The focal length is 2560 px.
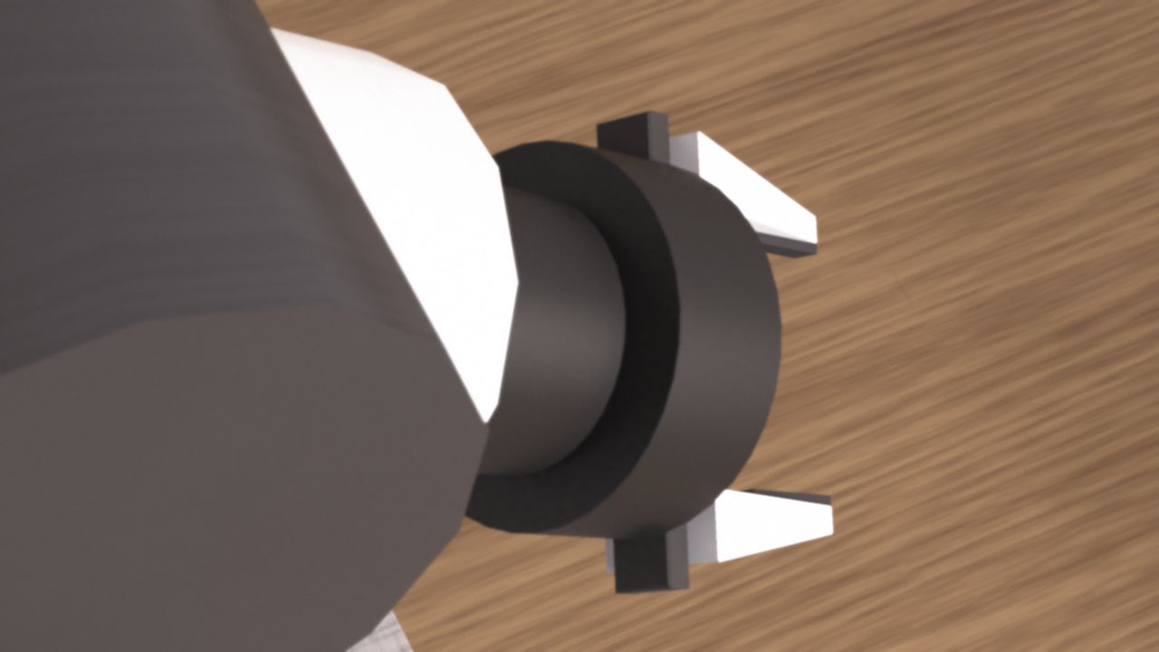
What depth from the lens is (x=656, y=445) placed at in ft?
1.426

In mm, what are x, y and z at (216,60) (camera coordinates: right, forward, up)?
(-48, 337, 35)

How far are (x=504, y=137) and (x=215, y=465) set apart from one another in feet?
5.717

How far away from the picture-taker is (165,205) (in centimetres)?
31.1

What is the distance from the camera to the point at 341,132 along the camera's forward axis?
37.2cm

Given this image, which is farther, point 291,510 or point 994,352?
point 994,352

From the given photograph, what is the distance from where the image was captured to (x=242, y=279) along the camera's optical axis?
1.009 ft

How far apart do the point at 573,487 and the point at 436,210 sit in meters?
0.079

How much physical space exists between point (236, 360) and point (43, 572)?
42 mm

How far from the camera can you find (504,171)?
46.3cm

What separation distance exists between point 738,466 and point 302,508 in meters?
0.128

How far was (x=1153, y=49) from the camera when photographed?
6.968ft

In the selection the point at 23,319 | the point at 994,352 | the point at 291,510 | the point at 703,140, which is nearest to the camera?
the point at 23,319

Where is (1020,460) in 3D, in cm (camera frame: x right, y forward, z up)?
(32.6, 189.5, -9.9)

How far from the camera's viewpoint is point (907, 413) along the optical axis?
6.288 ft

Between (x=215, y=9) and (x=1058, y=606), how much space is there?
1547 mm

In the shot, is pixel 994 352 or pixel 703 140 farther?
pixel 994 352

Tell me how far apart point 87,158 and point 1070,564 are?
160.1 centimetres

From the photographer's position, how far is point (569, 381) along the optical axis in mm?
428

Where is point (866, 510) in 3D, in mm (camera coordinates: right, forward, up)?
(210, 1869, -134)

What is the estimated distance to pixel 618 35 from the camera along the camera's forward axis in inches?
83.61

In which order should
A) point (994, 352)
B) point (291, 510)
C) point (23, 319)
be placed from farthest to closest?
point (994, 352) > point (291, 510) > point (23, 319)

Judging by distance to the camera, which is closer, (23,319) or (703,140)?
(23,319)
